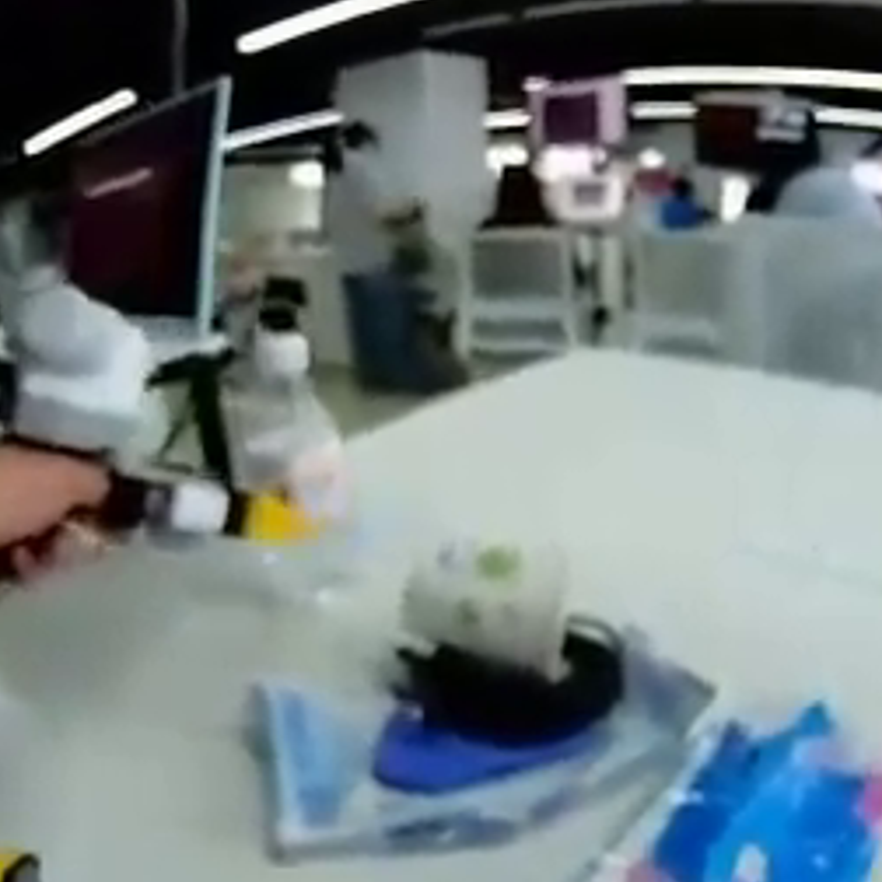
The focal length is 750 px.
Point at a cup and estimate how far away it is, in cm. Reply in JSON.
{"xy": [488, 600], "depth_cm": 36.4}
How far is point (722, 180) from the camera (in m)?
3.00
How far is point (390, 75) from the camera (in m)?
4.74
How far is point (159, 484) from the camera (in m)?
0.35
